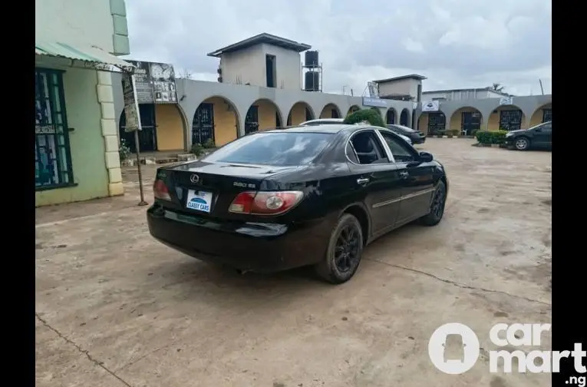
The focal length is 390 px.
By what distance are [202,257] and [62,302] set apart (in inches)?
47.0

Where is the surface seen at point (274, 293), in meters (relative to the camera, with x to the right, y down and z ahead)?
(-0.16, 0.83, 3.28)

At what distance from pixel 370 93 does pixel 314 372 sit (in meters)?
33.6

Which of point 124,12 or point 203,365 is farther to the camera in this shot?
point 124,12

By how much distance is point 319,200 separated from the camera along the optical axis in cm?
307

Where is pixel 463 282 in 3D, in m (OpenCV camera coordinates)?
(1.52, 0.79, 3.53)

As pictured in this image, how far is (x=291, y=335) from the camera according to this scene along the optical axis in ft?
8.73

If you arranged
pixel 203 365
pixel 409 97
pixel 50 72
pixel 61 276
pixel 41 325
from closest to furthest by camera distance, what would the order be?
pixel 203 365 < pixel 41 325 < pixel 61 276 < pixel 50 72 < pixel 409 97

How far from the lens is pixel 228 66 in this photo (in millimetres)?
26516

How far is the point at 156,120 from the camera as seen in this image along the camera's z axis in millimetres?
17562

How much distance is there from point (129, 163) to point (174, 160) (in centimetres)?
166

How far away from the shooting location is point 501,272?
378 cm

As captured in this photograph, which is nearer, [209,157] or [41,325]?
[41,325]

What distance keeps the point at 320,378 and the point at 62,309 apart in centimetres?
210

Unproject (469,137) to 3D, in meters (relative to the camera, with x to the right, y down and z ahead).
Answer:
(14.74, -4.71, 32.88)

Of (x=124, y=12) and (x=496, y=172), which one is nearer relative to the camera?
(x=124, y=12)

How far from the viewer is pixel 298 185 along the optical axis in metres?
2.95

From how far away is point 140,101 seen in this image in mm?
14836

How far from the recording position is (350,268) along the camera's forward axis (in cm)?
355

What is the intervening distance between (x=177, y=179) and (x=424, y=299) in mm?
2249

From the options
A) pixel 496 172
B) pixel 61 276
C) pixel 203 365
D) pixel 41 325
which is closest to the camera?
pixel 203 365

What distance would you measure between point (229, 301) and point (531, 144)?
64.8ft

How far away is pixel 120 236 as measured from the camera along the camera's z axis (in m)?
4.95
